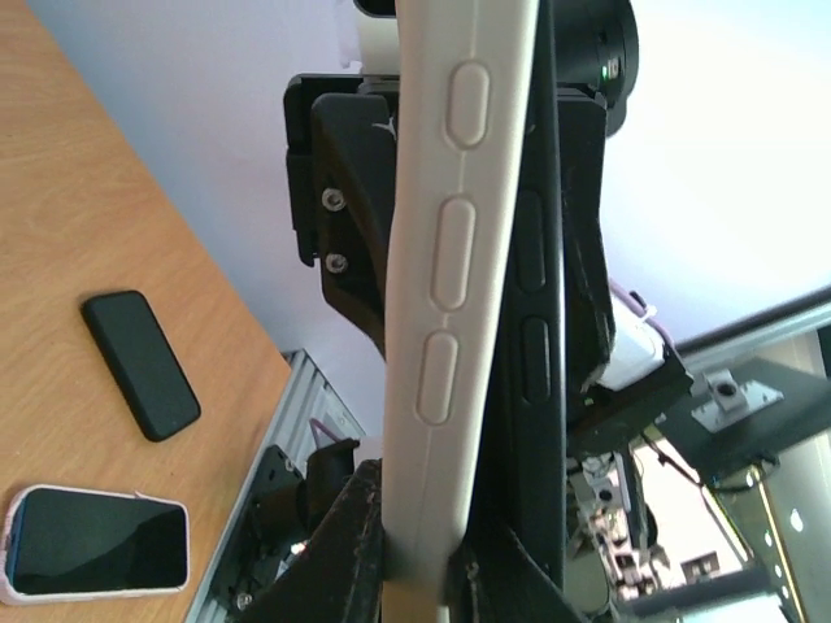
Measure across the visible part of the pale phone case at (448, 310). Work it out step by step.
Real span ≈ 1.3 cm
Endpoints: (385, 308), (499, 312)
Apparent span = sqrt((499 - 385)^2 + (312 - 308)^2) = 114 px
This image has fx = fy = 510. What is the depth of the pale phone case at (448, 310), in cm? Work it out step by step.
Distance = focal length * real span / apparent span = 510 * 1.3 / 114 = 5.8 cm
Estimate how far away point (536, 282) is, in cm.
6.8
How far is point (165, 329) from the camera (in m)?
0.55
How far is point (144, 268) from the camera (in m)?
0.56
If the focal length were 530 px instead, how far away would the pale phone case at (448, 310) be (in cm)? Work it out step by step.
Distance = focal length * real span / apparent span = 530 * 1.3 / 114 = 6.0 cm
